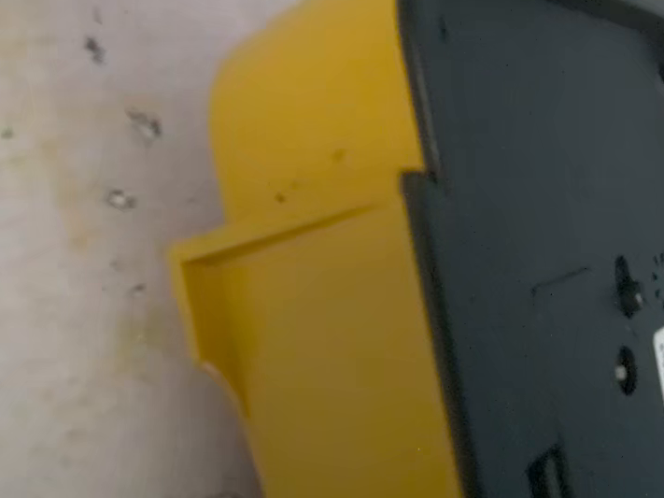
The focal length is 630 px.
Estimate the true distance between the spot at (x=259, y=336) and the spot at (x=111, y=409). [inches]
0.9in.
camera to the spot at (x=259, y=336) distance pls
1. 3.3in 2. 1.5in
1.
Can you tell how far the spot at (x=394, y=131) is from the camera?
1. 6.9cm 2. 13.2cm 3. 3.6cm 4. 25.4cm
1.
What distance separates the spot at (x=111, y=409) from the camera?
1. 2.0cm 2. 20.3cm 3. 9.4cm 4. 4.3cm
3.
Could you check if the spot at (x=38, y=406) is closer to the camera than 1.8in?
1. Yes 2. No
2.
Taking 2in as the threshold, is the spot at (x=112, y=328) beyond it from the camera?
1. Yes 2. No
1.
